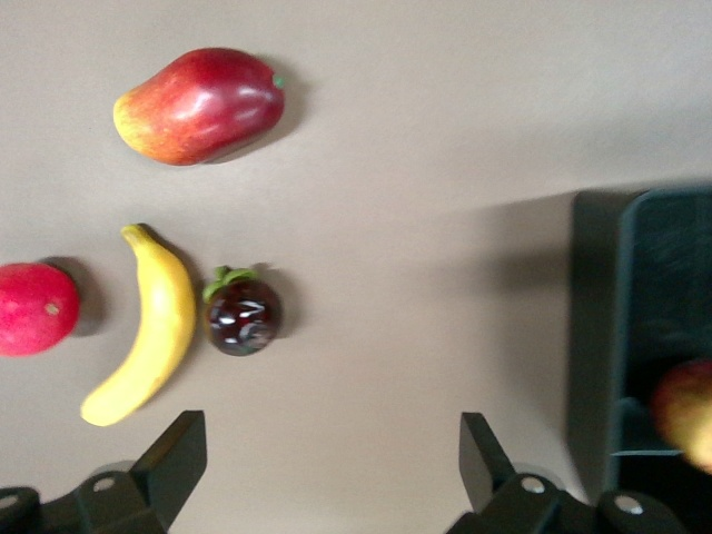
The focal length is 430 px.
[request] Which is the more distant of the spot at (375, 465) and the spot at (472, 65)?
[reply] The spot at (375, 465).
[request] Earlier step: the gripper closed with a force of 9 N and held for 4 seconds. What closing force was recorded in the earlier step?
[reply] 9 N
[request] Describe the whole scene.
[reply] Several pieces of what looks like toy fruit lie on a plain light grey surface, including a yellow banana, a red and yellow mango-like fruit, a pinkish-red round fruit and a small dark purple one with a green top. On the right is a dark bin with a red and yellow fruit inside it. Two black gripper fingers reach in from the bottom of the view.
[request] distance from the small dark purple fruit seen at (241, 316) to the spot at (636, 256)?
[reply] Roughly 29.2 cm.
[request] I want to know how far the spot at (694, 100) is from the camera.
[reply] Roughly 28.3 cm.
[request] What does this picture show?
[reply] It shows a robot gripper over a light surface with assorted fruit on it and a dark bin holding another fruit at the right.
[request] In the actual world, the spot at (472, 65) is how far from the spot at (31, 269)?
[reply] Roughly 37.0 cm.
